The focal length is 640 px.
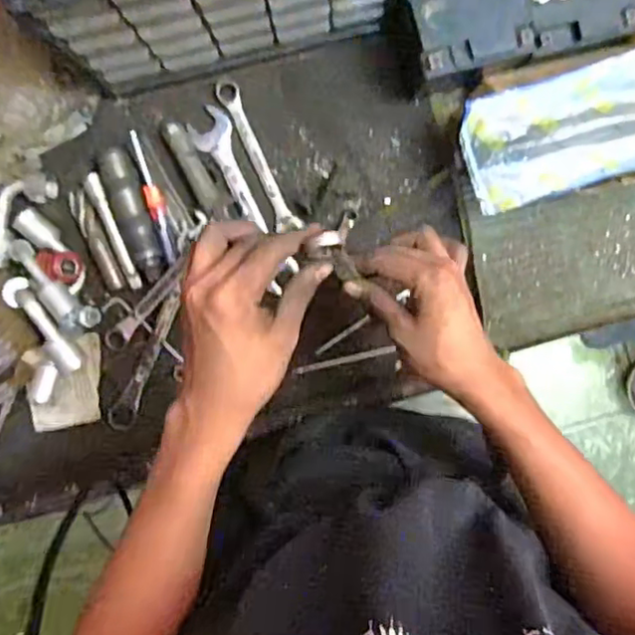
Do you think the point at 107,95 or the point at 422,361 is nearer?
the point at 422,361

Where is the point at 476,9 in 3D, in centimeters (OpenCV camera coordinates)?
(14.6, -28.1, 56.9)

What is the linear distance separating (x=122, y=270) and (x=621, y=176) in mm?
513

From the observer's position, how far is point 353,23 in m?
0.642

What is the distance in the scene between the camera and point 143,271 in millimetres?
672

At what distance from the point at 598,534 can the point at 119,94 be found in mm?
593

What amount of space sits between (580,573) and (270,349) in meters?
0.264

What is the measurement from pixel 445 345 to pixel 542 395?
3.599ft

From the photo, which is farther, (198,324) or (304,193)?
(304,193)

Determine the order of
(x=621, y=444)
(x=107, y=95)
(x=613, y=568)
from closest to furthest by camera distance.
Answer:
(x=613, y=568) < (x=107, y=95) < (x=621, y=444)

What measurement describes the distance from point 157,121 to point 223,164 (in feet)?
0.269

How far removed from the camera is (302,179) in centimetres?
68.1

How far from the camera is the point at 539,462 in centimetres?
44.3

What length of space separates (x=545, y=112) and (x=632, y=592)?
0.427m

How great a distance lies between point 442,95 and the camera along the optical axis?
2.156 ft

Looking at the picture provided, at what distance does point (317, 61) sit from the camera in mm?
662

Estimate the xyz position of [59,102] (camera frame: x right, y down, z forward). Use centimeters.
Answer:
(-25.2, -21.4, 66.6)

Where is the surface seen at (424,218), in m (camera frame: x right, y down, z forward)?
(0.116, -0.106, 0.678)

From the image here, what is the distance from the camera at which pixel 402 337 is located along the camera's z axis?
0.468 meters

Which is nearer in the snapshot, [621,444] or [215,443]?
[215,443]

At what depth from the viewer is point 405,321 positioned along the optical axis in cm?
46.8

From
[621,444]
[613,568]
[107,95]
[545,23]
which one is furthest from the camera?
[621,444]

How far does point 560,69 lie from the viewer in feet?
1.971
